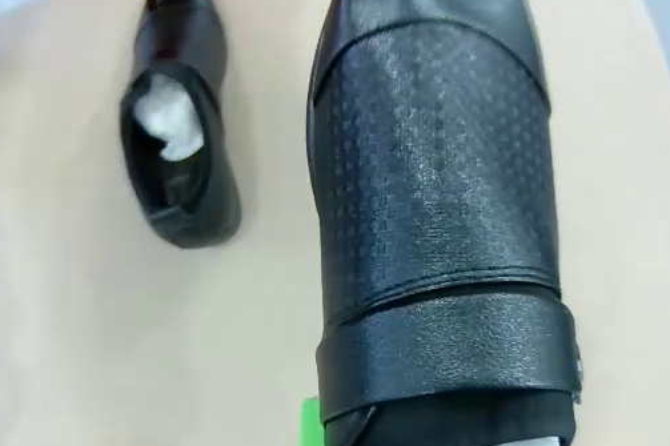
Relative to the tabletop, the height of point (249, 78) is 0 millimetres.
